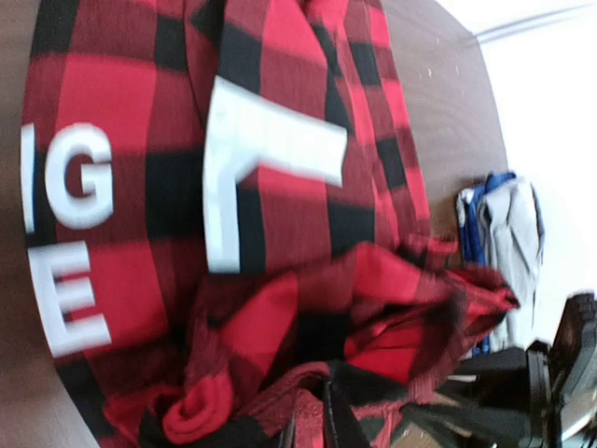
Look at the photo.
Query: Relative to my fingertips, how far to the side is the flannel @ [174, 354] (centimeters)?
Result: Left: 5.7 centimeters
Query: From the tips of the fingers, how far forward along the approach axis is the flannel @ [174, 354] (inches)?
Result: Roughly 0.9 inches
